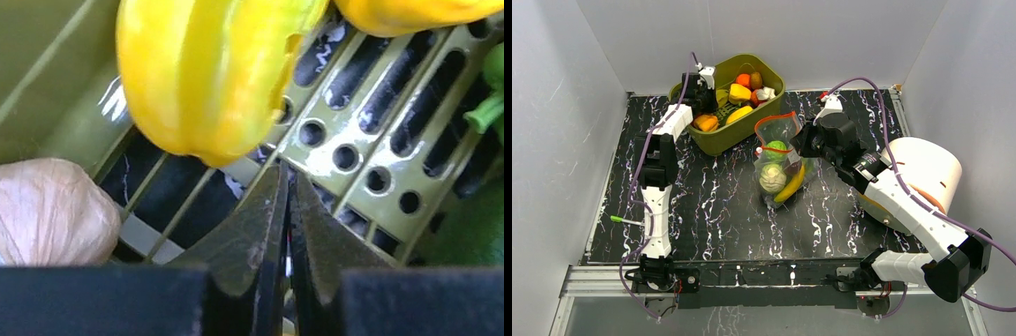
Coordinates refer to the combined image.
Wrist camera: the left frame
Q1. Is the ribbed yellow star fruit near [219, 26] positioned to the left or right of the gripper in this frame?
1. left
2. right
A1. 1

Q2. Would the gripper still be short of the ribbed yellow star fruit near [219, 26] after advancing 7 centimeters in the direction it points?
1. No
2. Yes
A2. 1

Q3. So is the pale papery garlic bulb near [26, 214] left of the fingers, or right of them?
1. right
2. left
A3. 2

